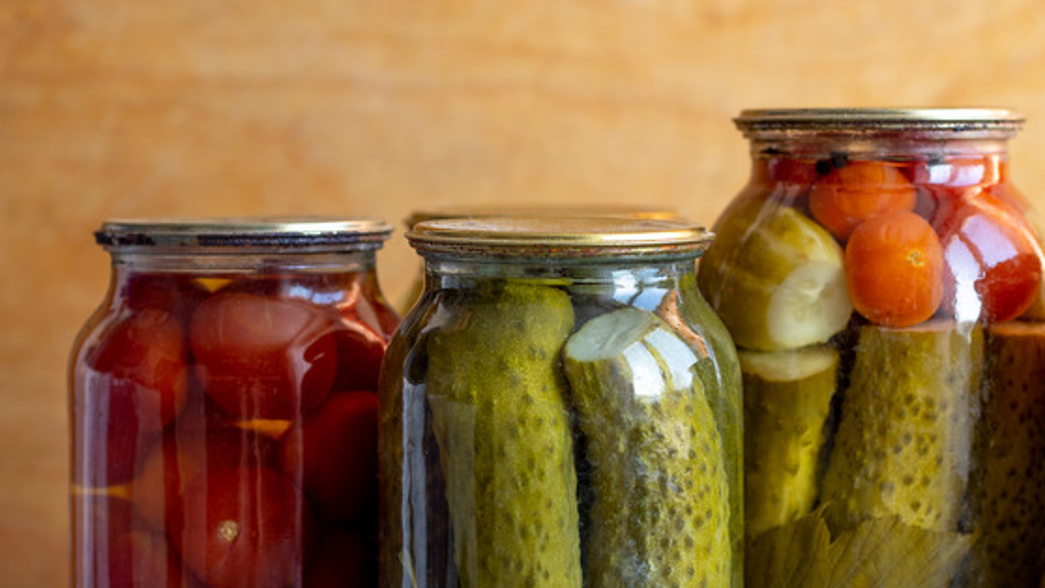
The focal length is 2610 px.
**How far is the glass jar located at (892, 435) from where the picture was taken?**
81.1 centimeters

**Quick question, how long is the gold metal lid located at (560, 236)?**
8.8 centimeters

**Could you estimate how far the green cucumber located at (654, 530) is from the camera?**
75.9 centimeters

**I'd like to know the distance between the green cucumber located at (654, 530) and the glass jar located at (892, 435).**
9.4 centimeters

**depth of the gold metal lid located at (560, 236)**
74.8 centimeters

